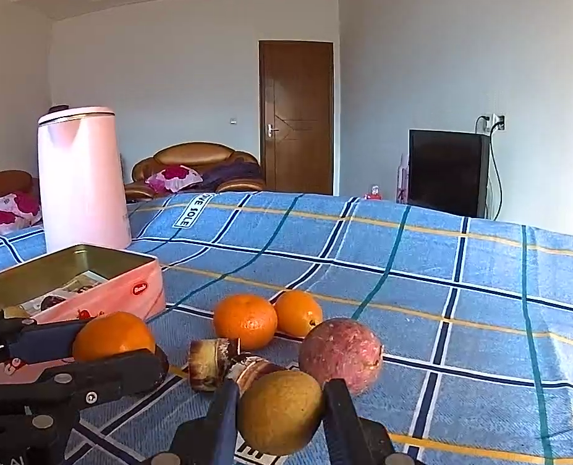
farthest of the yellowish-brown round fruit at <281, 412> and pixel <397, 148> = pixel <397, 148>
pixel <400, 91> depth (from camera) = 8.9 feet
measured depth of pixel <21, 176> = 10.0 feet
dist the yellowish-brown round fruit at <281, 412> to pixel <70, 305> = 0.7 feet
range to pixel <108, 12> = 12.4 feet
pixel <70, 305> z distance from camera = 0.8 feet
